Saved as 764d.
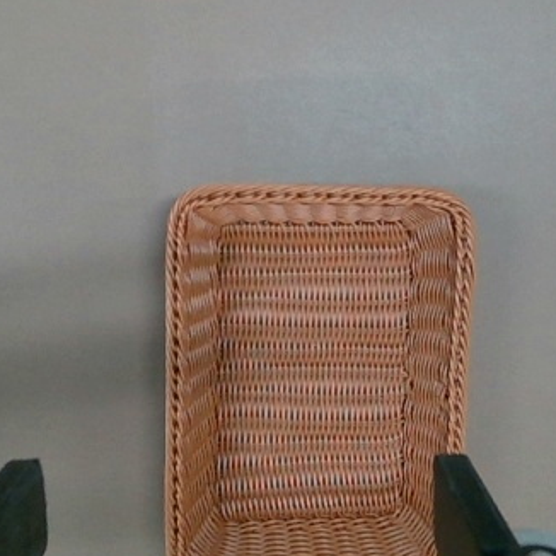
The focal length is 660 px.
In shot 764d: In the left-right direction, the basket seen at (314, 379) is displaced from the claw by 0.04 metres to the right.
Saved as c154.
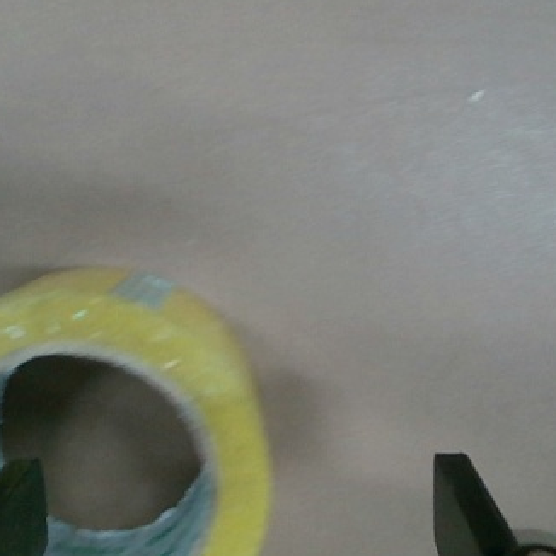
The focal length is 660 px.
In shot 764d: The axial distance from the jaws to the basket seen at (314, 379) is 0.41 metres.
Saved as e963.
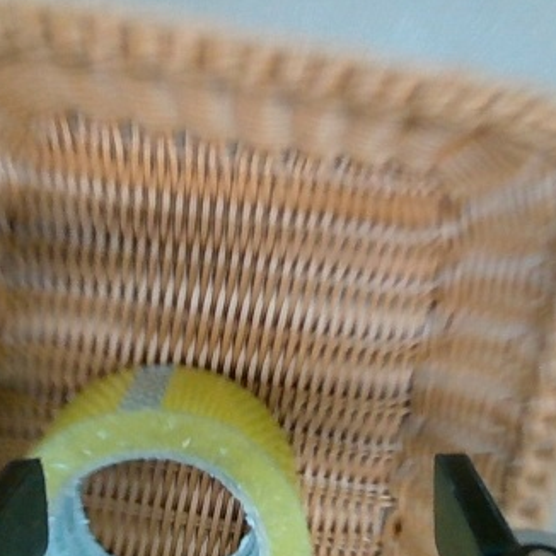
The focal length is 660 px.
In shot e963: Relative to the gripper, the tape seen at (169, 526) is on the left.
